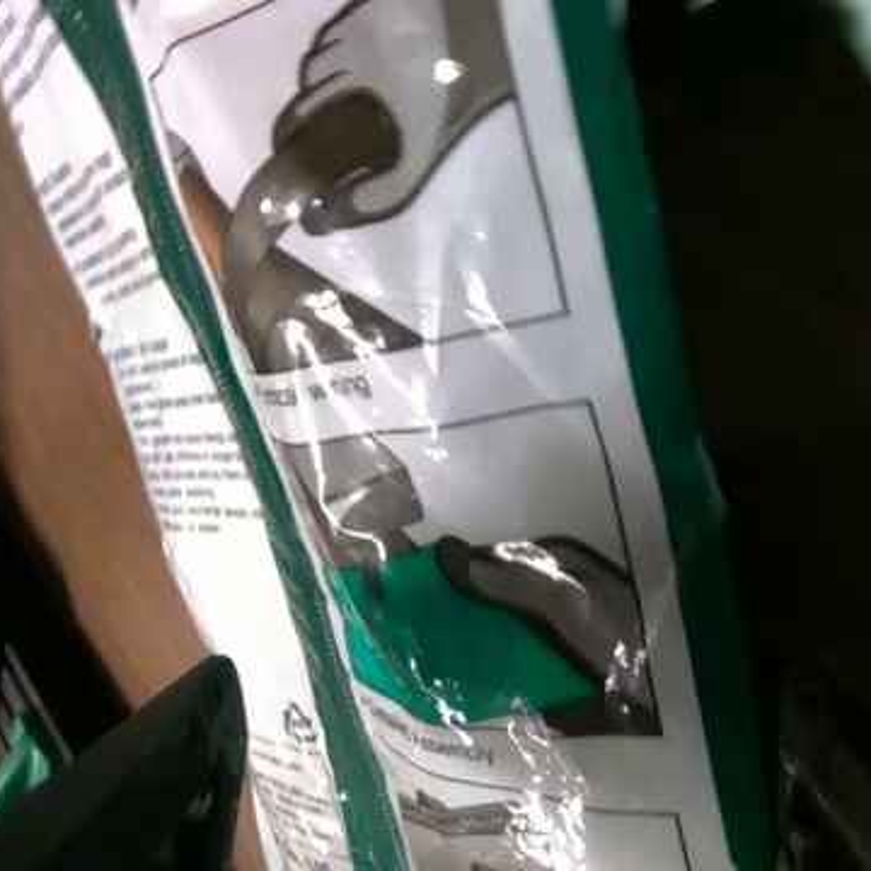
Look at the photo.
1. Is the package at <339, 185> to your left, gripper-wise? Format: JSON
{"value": true}
